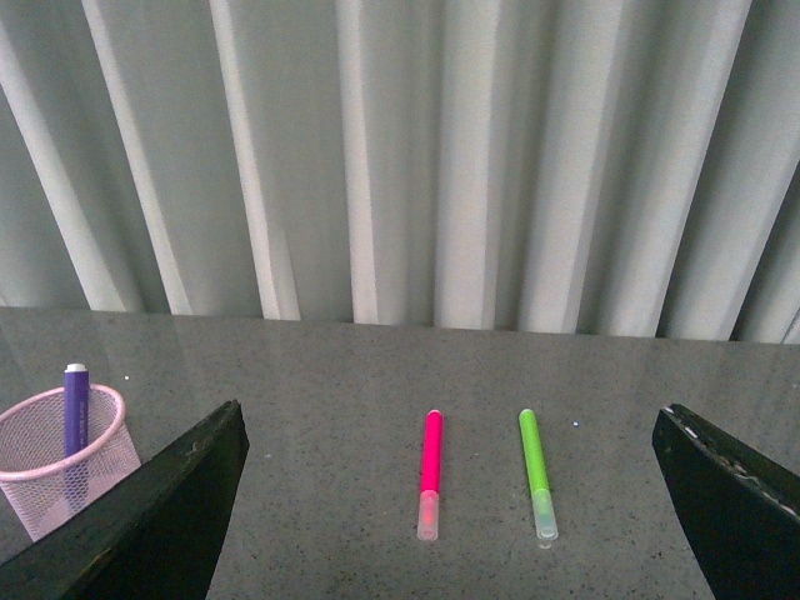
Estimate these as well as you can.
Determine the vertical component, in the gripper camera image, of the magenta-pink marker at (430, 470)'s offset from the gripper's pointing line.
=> 0.259 metres down
